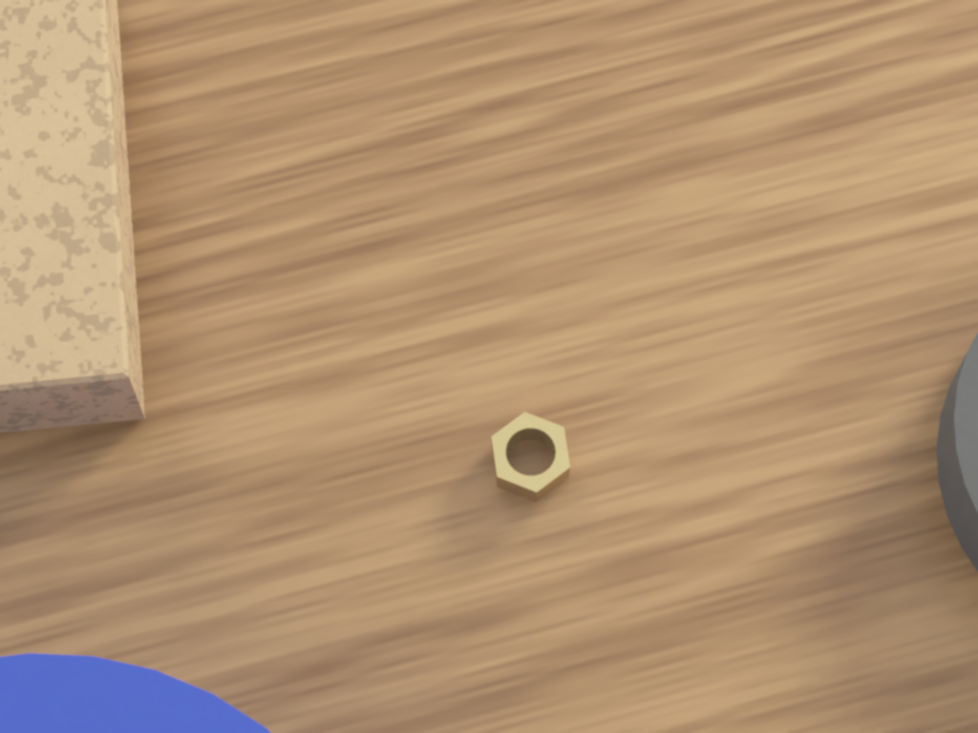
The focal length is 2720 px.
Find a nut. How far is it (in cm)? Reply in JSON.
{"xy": [537, 432], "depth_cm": 47.8}
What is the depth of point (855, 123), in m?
0.502
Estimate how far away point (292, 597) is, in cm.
47.3
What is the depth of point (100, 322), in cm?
46.4
